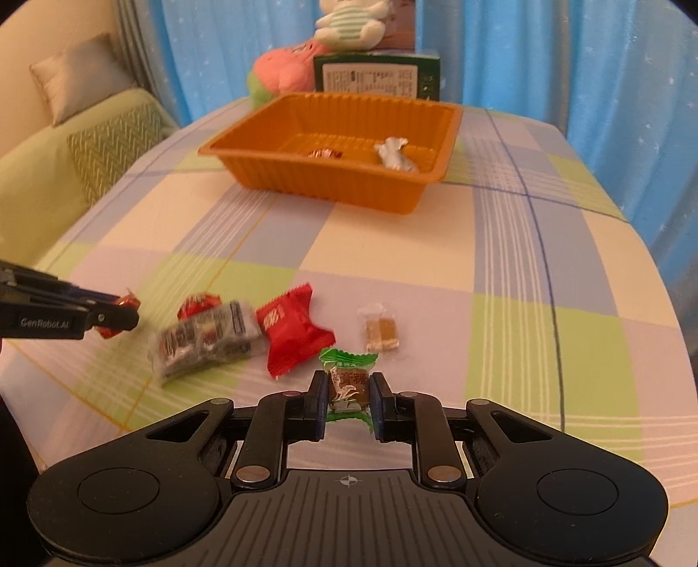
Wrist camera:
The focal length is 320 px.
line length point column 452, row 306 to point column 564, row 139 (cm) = 54.1
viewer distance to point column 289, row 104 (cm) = 42.6
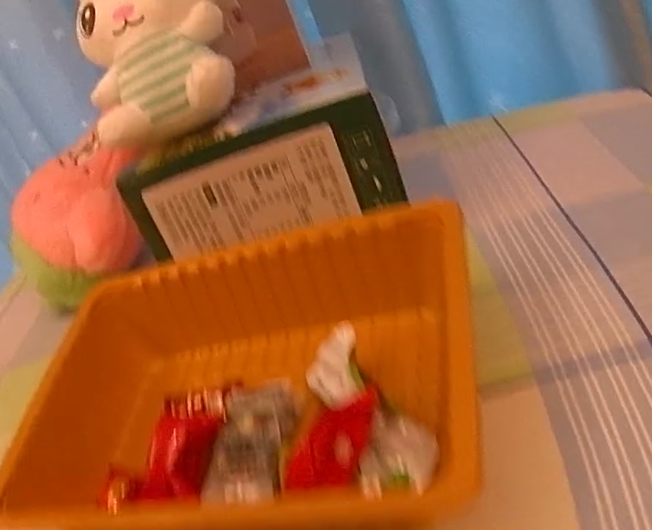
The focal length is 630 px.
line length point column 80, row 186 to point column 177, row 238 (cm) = 14.8
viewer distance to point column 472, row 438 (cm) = 24.3
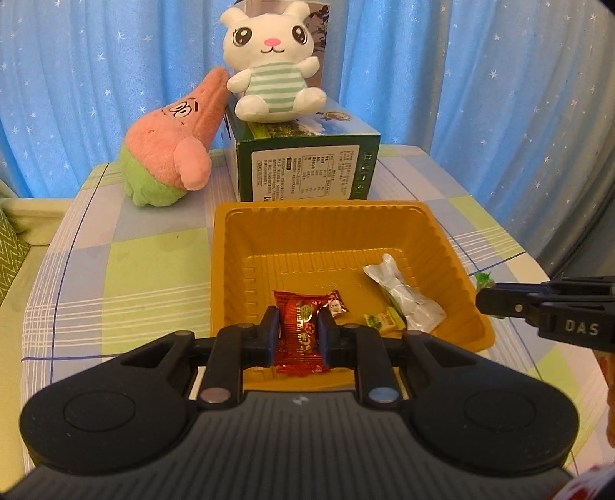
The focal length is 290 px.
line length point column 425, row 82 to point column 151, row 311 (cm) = 71.0
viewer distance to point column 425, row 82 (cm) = 56.0
